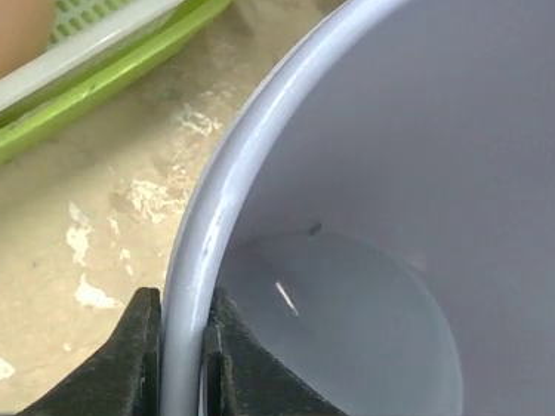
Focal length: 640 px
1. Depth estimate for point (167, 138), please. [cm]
It's about 42.1 centimeters away.
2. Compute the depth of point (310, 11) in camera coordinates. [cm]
It's 47.8 centimeters away.
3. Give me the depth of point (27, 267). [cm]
Somewhere near 37.3 centimeters.
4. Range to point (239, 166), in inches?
4.8 inches.
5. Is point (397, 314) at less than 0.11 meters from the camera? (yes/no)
no
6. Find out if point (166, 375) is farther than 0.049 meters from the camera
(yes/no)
yes
